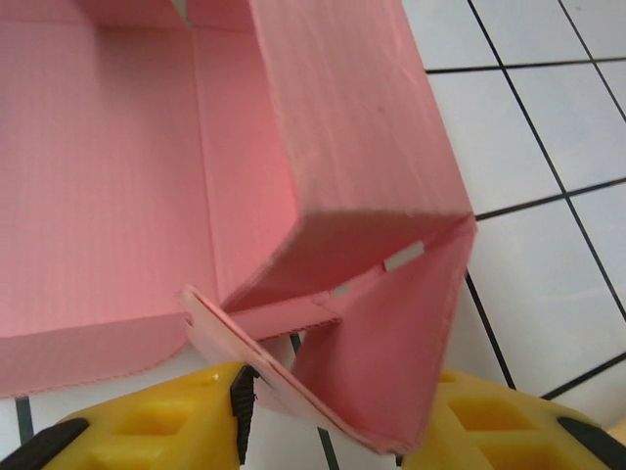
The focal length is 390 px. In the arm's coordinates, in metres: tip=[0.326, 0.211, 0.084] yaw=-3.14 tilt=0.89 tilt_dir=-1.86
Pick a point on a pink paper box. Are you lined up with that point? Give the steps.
Pink paper box: at (250, 156)
Spot straight below the gripper: (260, 385)
Error right in the image ≈ -0.010 m
Error up in the image ≈ 0.104 m
Image right, in the arm's axes = (cos(yaw), sin(yaw)) = (cos(-3.14), sin(-3.14)) = (-1.000, -0.002)
Image up, in the arm's axes = (-sin(yaw), cos(yaw)) = (0.002, -1.000)
Move = error right × image right + error up × image up = -0.010 × (-1.000, -0.002) + 0.104 × (0.002, -1.000) = (0.010, -0.104) m
Target = tip + move = (0.326, 0.211) + (0.010, -0.104) = (0.336, 0.107) m
Distance to move = √(0.010² + (-0.104)²) = 0.104 m
Lined up (within 0.02 m)? 0.104 ≥ 0.02, so no
